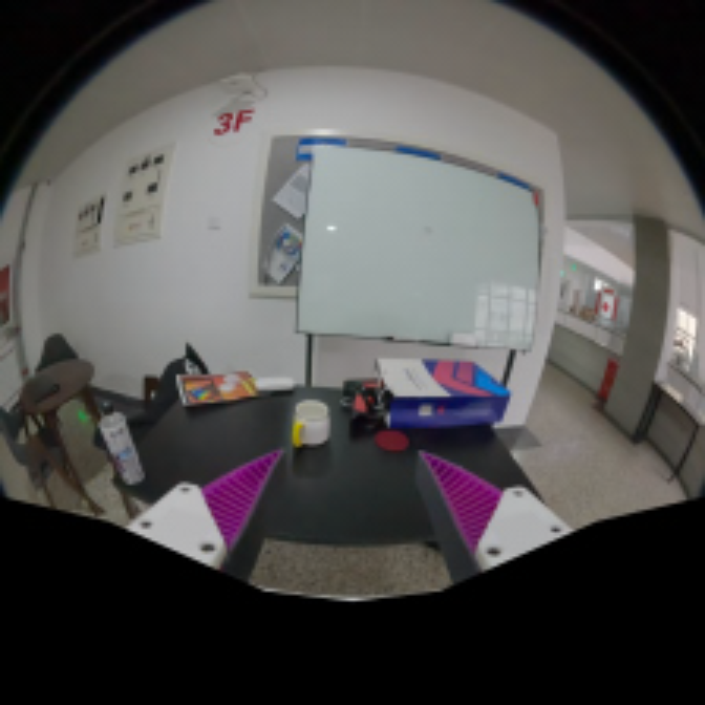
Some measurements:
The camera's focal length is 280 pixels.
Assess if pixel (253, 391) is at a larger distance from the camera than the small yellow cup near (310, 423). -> Yes
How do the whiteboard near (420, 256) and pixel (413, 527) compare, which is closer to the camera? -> Pixel (413, 527)
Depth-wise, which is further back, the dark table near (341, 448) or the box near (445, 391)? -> The box
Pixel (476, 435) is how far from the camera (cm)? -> ~73.5 centimeters
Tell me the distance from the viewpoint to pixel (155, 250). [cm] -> ~141.3 centimeters
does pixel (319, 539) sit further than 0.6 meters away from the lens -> No
